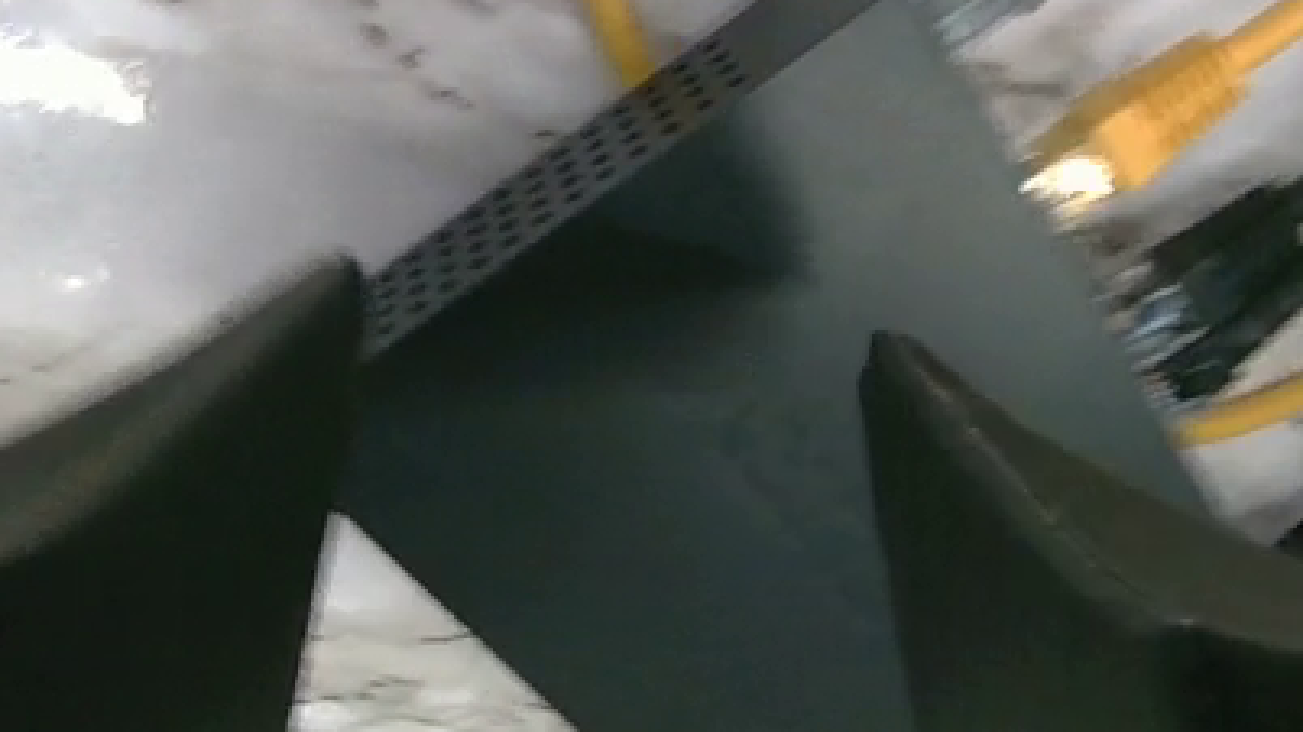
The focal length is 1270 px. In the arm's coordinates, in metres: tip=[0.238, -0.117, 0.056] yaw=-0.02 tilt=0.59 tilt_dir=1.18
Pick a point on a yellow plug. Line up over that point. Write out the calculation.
Yellow plug: at (1136, 124)
Going straight down, the gripper lands at: (582, 322)
Error right in the picture ≈ 0.079 m
Error up in the picture ≈ 0.020 m
Picture right, in the arm's axes = (cos(yaw), sin(yaw)) = (cos(-0.02), sin(-0.02)) = (1.000, -0.020)
Picture up, in the arm's axes = (-sin(yaw), cos(yaw)) = (0.020, 1.000)
Move = error right × picture right + error up × picture up = 0.079 × (1.000, -0.020) + 0.020 × (0.020, 1.000) = (0.079, 0.018) m
New position = tip + move = (0.238, -0.117) + (0.079, 0.018) = (0.317, -0.099) m
Length of the move = √(0.079² + 0.018²) = 0.081 m
Lined up before the move (within 0.02 m)? 0.081 ≥ 0.02, so no
